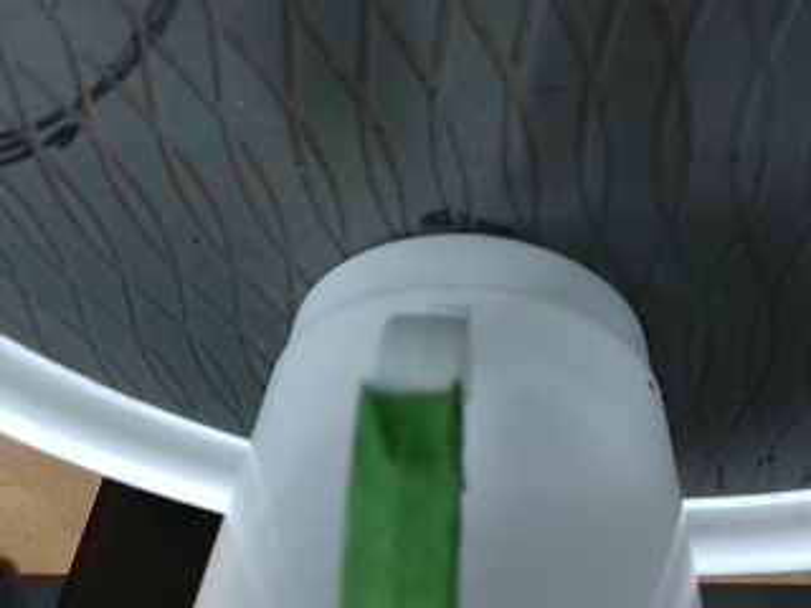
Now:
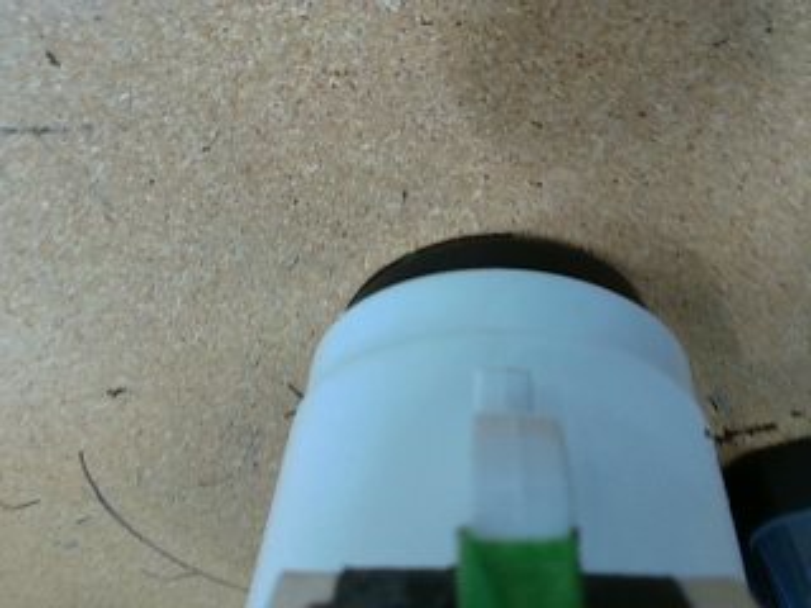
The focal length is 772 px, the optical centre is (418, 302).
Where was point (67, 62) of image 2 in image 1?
out of view
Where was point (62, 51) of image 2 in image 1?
out of view
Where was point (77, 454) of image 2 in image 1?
out of view
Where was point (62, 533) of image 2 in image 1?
out of view
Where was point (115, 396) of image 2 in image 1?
out of view
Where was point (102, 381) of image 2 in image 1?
out of view
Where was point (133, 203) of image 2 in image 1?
out of view
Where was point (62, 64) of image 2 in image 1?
out of view
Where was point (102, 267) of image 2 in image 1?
out of view
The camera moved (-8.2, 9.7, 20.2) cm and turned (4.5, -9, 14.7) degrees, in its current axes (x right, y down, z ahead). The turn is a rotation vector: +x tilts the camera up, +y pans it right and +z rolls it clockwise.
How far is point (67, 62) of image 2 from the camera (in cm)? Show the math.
In image 1: out of view, so can't triangulate
Estimated depth ≈ 21.2 cm
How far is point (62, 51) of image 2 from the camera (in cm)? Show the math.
In image 1: out of view, so can't triangulate
Estimated depth ≈ 21.0 cm
